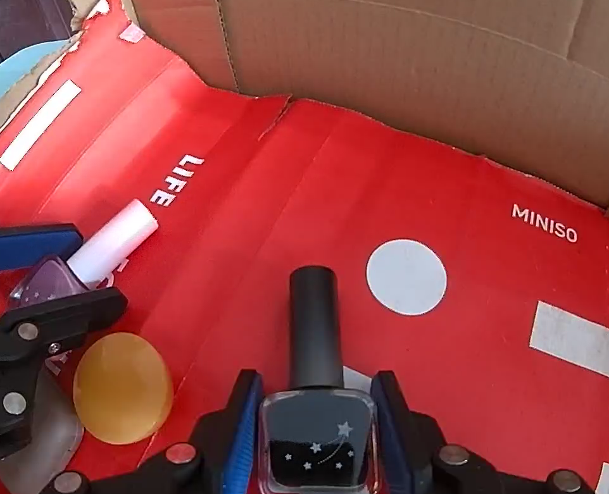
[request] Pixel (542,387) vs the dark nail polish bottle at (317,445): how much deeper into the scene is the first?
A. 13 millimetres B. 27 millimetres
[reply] B.
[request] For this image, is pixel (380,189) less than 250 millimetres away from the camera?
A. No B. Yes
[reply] B.
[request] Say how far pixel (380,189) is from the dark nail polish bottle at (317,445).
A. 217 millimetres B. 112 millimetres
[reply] B.
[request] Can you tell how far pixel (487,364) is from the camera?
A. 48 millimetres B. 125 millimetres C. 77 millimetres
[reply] B.
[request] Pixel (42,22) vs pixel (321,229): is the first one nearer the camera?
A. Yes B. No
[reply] B.
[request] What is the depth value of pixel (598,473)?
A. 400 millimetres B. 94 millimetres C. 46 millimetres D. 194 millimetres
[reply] B.
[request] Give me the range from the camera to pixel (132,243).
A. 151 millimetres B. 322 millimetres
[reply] A.
